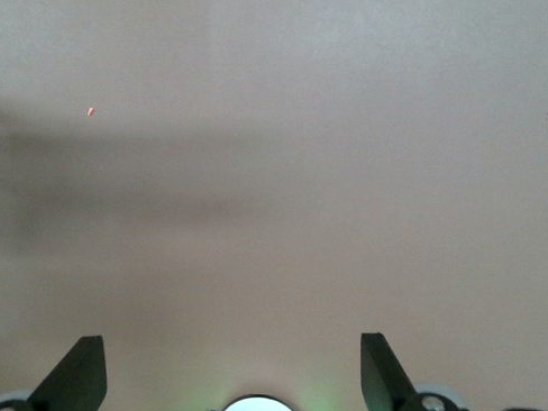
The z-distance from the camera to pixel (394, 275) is 68.2 cm.
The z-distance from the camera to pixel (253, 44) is 58.5 cm.
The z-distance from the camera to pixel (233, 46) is 58.7 cm.
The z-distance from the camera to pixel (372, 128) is 61.5 cm.
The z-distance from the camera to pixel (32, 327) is 73.9 cm.
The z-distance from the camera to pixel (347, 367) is 73.5 cm.
